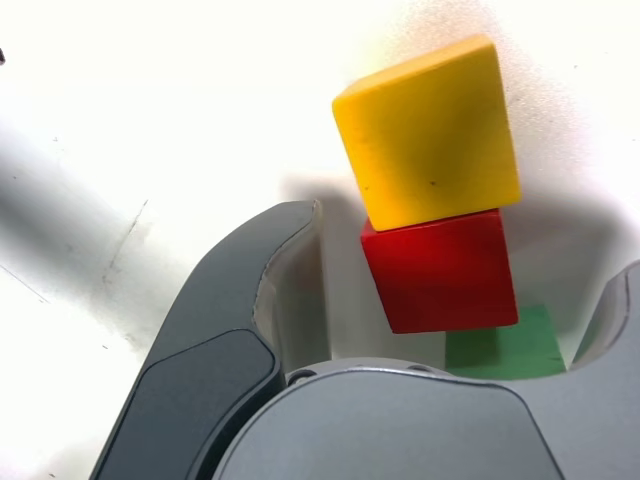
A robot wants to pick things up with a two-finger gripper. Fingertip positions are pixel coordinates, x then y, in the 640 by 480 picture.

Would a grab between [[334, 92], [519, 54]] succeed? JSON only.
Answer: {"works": true}

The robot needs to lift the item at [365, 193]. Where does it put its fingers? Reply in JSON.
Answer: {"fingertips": [[344, 202], [549, 157]]}

